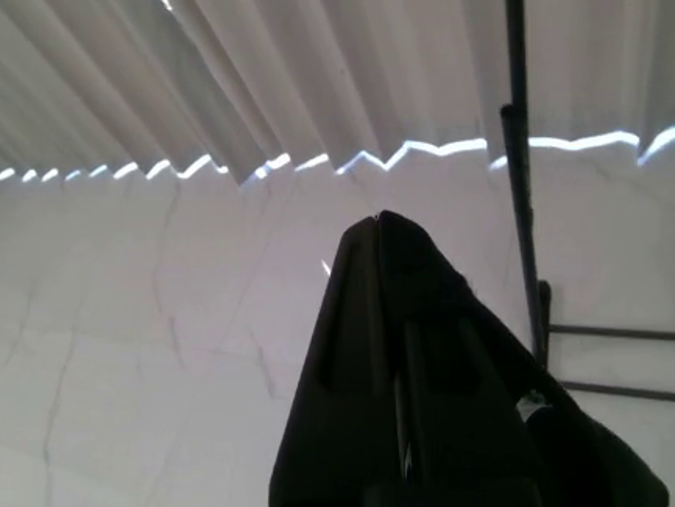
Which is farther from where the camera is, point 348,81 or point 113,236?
point 113,236

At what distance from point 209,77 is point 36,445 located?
1283mm

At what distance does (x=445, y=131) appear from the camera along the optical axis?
1694 mm

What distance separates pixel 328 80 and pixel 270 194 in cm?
46.3

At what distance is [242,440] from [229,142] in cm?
104.4

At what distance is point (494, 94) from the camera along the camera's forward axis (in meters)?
1.494

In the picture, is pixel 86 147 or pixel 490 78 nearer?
pixel 490 78

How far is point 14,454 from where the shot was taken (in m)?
1.553

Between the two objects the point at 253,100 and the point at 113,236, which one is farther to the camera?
the point at 113,236

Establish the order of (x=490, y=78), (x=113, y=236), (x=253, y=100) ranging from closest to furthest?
(x=490, y=78)
(x=253, y=100)
(x=113, y=236)

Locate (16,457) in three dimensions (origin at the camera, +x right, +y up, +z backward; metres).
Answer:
(-0.985, -0.628, -1.543)

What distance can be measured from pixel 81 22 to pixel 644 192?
1.804 m

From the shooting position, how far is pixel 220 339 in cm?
154.4

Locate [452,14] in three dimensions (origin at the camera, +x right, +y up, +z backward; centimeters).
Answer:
(31.2, 64.4, -135.3)

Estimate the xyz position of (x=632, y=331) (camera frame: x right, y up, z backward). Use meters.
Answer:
(0.673, -0.178, -1.151)

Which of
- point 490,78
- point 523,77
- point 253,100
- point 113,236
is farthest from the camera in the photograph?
point 113,236

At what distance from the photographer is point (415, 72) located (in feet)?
5.054

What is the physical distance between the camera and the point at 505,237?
1.412m

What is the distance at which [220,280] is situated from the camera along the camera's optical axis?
5.529 feet

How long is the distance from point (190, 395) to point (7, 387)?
76.6 centimetres

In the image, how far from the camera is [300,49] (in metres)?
1.504

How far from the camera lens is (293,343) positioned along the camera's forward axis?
4.759ft

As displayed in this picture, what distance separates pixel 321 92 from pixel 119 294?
3.291 feet
